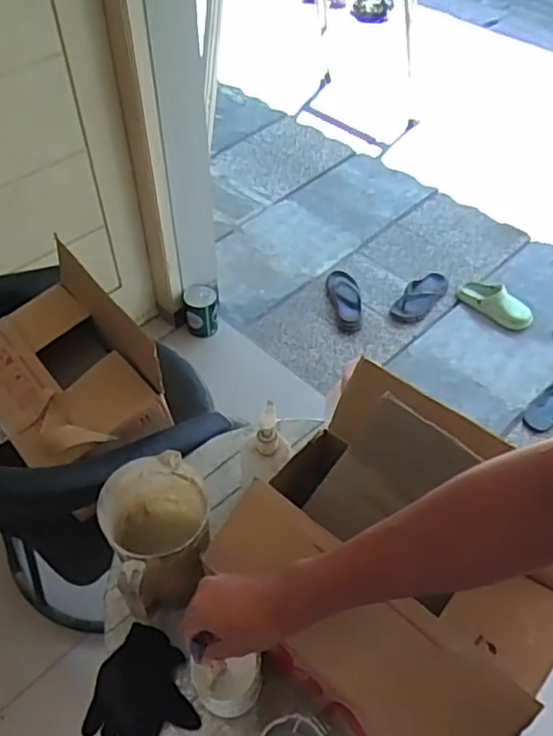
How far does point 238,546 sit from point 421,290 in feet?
5.563

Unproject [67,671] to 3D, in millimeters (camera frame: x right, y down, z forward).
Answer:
(-470, 684, 1332)

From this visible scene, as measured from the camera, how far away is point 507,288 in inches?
88.43

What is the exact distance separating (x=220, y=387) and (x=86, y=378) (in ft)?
3.137

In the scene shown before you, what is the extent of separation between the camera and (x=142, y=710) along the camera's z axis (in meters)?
0.776

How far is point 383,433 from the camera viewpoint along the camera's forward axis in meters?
0.744

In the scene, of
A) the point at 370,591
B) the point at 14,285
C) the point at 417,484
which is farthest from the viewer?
the point at 14,285

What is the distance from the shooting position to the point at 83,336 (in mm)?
1165

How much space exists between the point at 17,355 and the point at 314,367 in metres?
1.074

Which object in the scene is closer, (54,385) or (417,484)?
(417,484)

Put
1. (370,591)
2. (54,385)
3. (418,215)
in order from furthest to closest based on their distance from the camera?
(418,215) > (54,385) > (370,591)

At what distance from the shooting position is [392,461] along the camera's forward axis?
75.5 cm

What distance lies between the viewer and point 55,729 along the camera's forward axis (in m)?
1.261

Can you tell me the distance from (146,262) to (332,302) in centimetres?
68.5

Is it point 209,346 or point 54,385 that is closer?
point 54,385

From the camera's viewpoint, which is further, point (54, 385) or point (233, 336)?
point (233, 336)

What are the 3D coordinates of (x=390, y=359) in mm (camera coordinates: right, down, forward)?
(374, -24, 2071)

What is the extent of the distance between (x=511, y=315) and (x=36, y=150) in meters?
1.567

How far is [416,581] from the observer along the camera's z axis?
0.500m

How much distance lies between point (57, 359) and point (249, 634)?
727 mm

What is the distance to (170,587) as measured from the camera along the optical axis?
2.576 ft

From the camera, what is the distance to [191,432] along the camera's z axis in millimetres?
1061

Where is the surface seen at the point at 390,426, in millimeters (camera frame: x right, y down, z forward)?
(133, 69, 731)
